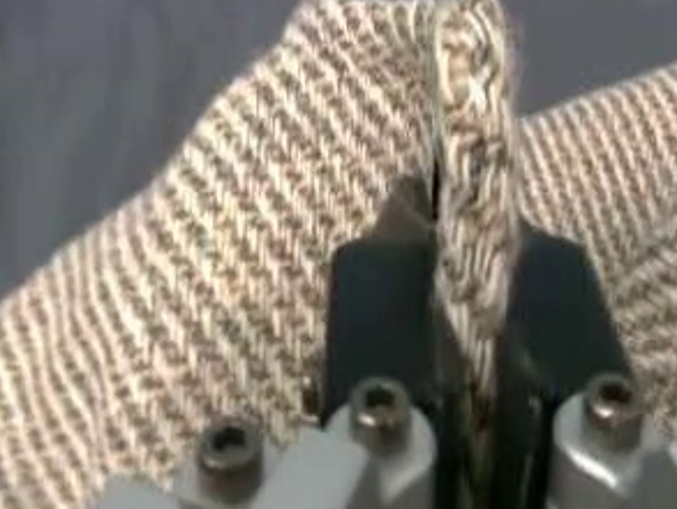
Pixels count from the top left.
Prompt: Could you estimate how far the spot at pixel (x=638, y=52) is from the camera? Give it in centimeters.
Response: 34.6 cm

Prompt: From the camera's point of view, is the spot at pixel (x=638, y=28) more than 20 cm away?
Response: Yes

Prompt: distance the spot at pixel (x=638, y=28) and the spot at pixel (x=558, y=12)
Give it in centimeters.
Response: 4.5 cm

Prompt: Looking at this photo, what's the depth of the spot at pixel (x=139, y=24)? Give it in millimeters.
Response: 288 mm

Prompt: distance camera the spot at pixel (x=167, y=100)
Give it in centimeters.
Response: 28.1 cm

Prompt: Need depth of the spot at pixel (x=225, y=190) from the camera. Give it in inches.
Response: 5.8 in

